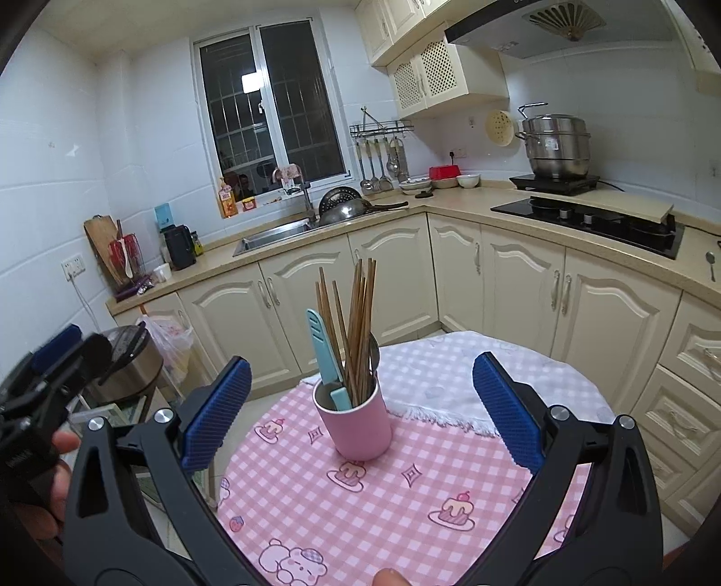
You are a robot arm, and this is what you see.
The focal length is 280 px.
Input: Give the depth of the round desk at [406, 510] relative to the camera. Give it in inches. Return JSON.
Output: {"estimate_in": 9.2}
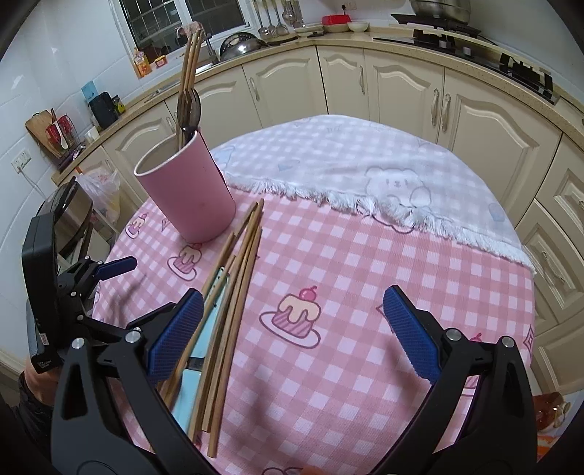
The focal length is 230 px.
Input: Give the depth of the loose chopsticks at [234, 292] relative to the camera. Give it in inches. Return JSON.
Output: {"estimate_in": 7.6}
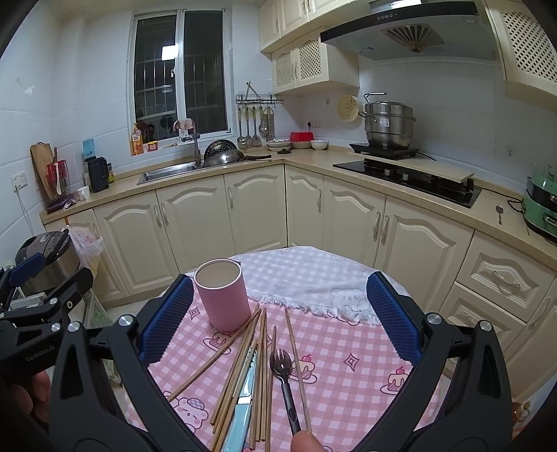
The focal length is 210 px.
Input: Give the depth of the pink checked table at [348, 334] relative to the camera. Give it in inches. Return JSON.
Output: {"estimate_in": 12.4}
